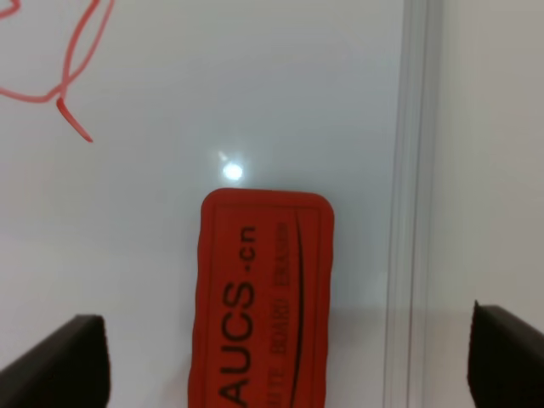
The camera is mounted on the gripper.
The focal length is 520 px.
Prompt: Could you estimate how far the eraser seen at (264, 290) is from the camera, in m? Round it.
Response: 0.22 metres

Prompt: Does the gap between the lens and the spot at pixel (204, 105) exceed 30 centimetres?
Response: no

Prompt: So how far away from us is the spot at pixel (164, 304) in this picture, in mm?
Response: 241 millimetres

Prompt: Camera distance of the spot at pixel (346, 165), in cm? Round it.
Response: 25 centimetres

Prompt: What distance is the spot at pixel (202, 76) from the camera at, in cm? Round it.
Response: 25 centimetres

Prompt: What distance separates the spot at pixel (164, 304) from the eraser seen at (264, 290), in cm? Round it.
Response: 5 centimetres

